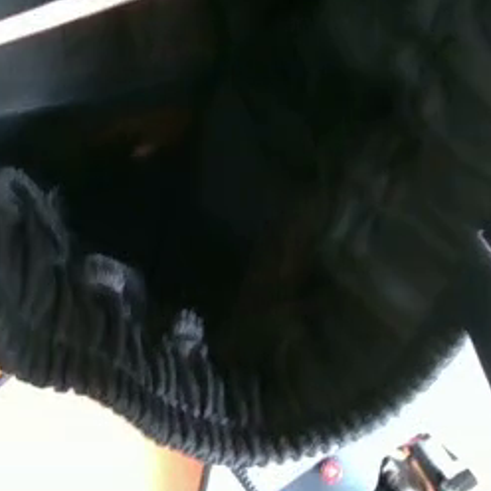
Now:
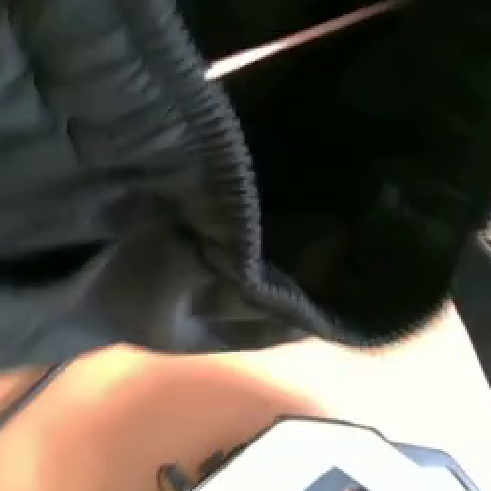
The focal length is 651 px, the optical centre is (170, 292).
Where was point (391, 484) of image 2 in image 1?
[462, 430]
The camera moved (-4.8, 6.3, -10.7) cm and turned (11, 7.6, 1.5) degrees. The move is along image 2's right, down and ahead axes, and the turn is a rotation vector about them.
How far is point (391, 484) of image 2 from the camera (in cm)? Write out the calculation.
Match in image 1: (462, 430)
Lens distortion: small
With the camera's turn undone = (462, 430) rotated by (-11, -7.6, -1.5) degrees = (382, 550)
Parallax in y = 550 − 484 = 66 px
Pixels from centre = 550 − 292 = 258 px
Depth = (focal length × move down − pixels from centre × move ahead) ÷ parallax = (651 × 6.3 − 258 × (-10.7)) ÷ 66 = (4101.3 − (-2760.6)) ÷ 66 = 6861.9 ÷ 66 = 104.0 cm
